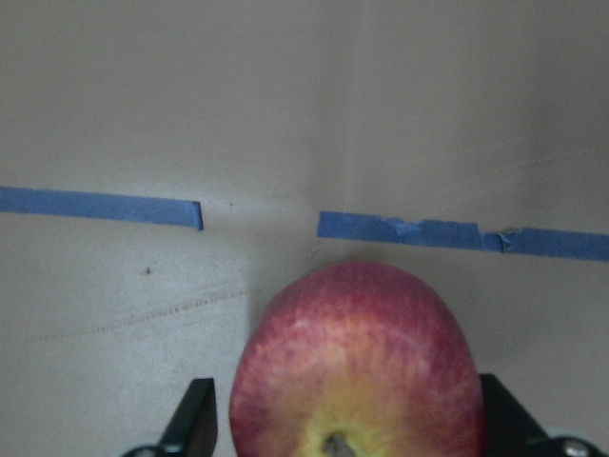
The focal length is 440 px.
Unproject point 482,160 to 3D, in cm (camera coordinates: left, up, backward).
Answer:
(-6.5, 2.5, -16.4)

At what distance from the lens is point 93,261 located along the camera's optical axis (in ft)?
0.58

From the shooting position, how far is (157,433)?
179 mm

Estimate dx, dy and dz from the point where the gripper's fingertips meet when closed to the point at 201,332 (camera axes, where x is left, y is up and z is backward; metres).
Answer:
(0.053, 0.016, -0.015)

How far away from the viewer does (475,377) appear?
0.13 m

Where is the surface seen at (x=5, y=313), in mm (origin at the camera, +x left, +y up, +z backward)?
(124, -35, -181)

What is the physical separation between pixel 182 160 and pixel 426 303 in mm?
105

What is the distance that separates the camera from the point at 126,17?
0.557 ft

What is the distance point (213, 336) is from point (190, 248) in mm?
36

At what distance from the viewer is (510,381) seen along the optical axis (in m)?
0.17

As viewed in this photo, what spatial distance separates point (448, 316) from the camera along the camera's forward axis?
153mm

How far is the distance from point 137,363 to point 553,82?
0.629 ft

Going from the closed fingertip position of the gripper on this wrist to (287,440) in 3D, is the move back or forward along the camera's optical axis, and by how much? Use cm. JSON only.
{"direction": "back", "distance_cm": 3.1}

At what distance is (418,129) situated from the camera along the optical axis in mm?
165

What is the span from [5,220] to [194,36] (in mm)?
106

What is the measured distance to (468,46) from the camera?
0.16m

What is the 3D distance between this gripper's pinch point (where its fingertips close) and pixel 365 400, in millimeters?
37

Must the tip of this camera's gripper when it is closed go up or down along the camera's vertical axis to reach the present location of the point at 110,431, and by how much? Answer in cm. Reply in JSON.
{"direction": "down", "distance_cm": 2.6}

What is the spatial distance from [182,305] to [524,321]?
0.432 ft

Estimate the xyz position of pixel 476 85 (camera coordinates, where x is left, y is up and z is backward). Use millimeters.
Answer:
(-62, 53, -162)

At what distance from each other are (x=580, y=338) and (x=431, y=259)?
2.49 inches

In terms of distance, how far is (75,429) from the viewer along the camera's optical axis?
182 mm
